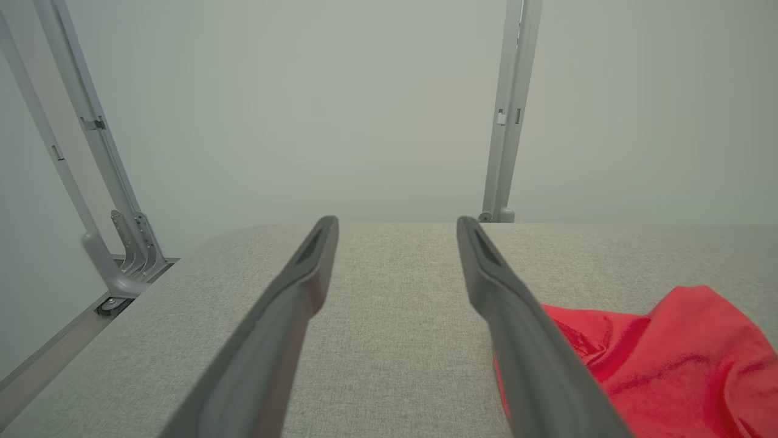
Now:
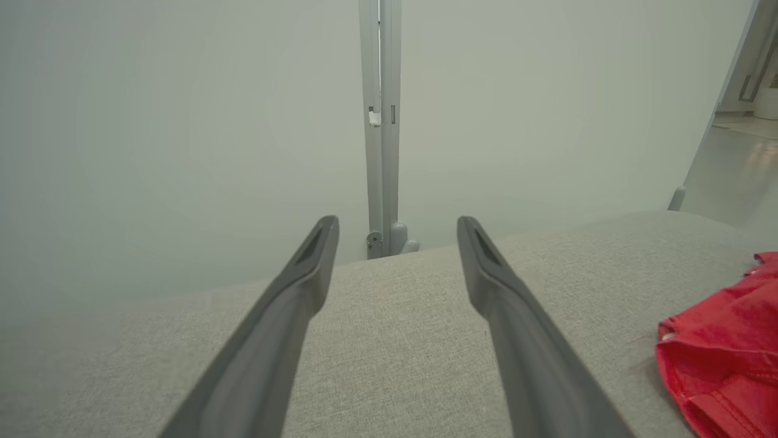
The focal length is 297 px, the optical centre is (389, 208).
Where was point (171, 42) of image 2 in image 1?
[367, 60]
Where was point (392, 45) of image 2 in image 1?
[526, 60]
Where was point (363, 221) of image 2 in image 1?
[477, 202]
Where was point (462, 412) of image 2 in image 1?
[559, 295]
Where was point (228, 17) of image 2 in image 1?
[406, 42]
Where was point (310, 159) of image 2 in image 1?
[445, 147]
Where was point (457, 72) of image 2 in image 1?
[581, 82]
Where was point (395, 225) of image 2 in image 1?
[504, 209]
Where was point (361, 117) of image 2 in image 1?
[490, 117]
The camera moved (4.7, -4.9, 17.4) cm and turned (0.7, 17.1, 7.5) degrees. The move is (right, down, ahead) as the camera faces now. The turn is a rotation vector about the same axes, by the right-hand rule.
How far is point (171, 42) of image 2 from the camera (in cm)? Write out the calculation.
Match in image 1: (367, 60)
Lens distortion: too large to triangulate
Depth by eye: about 42.1 cm
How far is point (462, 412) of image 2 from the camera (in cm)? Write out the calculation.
Match in image 1: (559, 295)
Lens distortion: small
Corrected for the turn = (559, 295) rotated by (-0.7, -17.1, -7.5) degrees = (465, 274)
Shift in y = 274 - 412 = -138 px
Pixels from centre = 274 - 208 = 66 px
Depth = (focal length * move down - pixels from centre * move ahead) / shift = (297 * (-4.9) - 66 * 17.4) / (-138) = (-1455.3 - 1148.4) / (-138) = -2603.7 / (-138) = 18.9 cm
